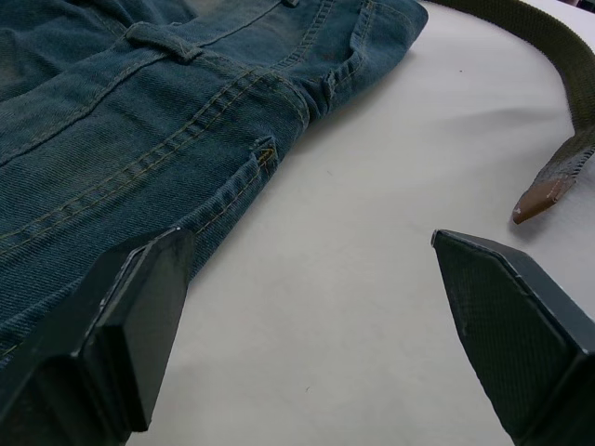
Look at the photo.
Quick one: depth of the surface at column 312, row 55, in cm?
I'd estimate 25.7 centimeters.
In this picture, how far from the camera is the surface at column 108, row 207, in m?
It's 0.152 meters away.
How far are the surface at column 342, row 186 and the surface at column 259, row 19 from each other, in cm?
Approximately 16.7 centimeters.
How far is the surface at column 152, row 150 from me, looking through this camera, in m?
Estimated at 0.180 meters.
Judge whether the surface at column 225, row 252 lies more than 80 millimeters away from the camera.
yep
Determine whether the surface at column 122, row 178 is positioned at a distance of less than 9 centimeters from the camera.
nope
